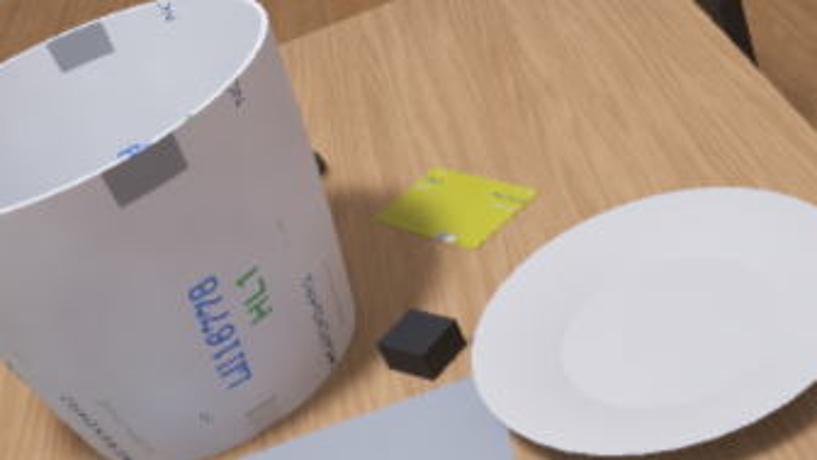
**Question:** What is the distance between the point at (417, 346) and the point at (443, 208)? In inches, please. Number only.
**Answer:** 5.5

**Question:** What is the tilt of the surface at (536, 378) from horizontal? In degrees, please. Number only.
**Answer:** 21

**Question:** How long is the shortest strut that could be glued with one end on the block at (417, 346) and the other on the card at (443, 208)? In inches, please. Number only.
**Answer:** 2.6

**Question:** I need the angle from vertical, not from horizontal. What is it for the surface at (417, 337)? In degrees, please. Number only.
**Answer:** 89

